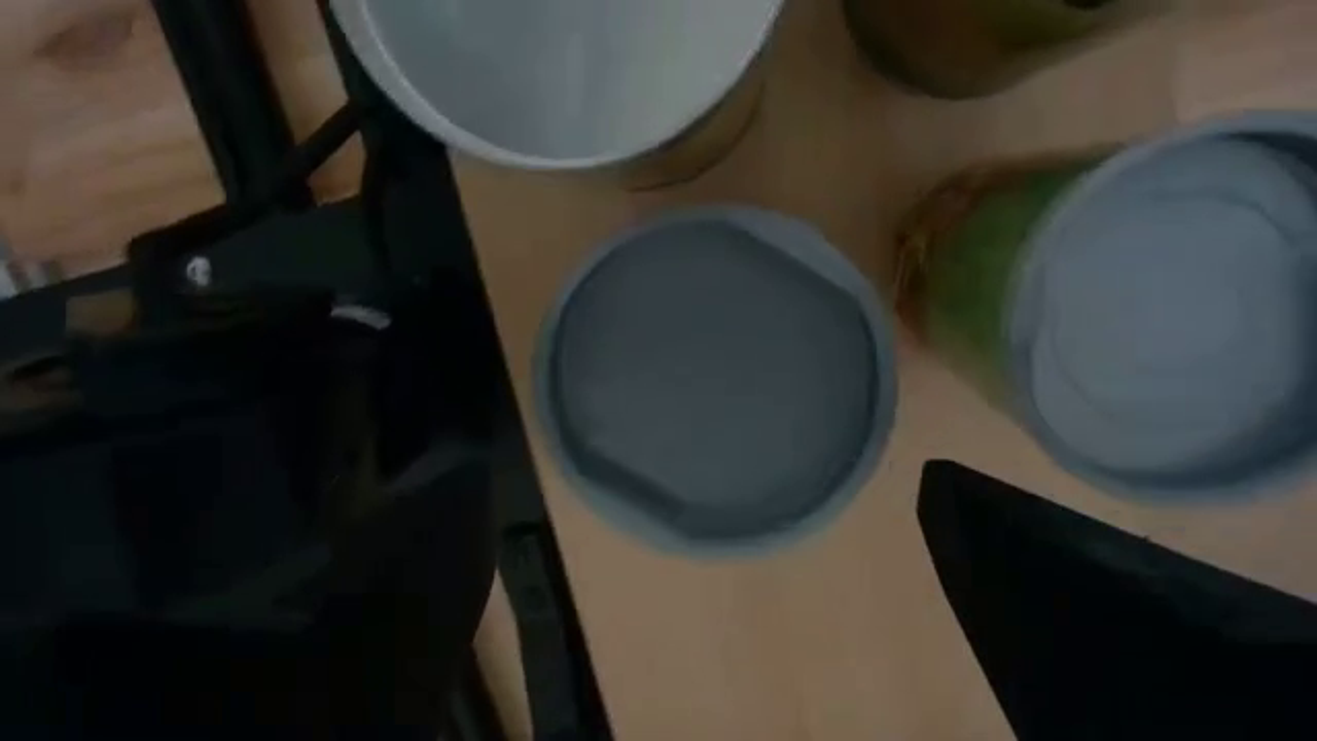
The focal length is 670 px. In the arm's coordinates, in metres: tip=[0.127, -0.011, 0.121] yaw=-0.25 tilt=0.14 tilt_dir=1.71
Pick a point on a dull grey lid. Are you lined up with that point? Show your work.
Dull grey lid: pixel (715, 369)
Where the gripper would land: (720, 450)
Error right in the picture ≈ -0.001 m
Error up in the picture ≈ 0.016 m
Picture right, in the arm's axes = (cos(yaw), sin(yaw)) = (cos(-0.25), sin(-0.25)) = (0.969, -0.247)
Picture up, in the arm's axes = (-sin(yaw), cos(yaw)) = (0.247, 0.969)
Move = error right * picture right + error up * picture up = -0.001 * (0.969, -0.247) + 0.016 * (0.247, 0.969) = (0.003, 0.016) m
New position = tip + move = (0.127, -0.011) + (0.003, 0.016) = (0.130, 0.005) m
Distance to move = sqrt(0.003^2 + 0.016^2) = 0.016 m
Lined up (within 0.02 m)? 0.016 < 0.02, so yes
